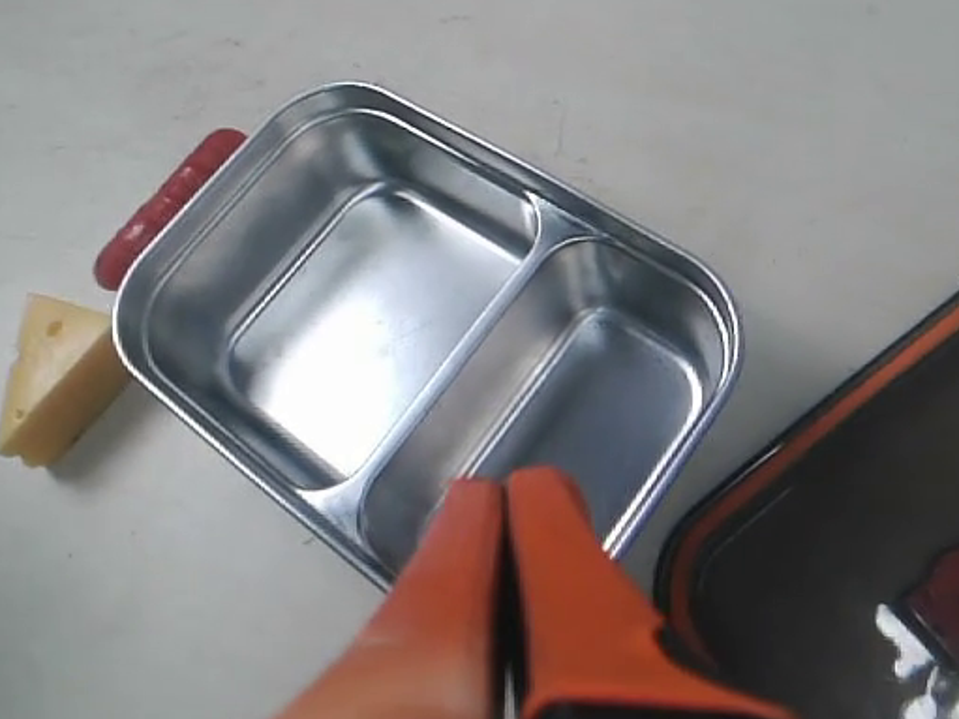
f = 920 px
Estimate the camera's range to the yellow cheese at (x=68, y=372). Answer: Roughly 40.1 cm.
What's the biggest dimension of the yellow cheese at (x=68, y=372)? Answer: Roughly 7.2 cm.
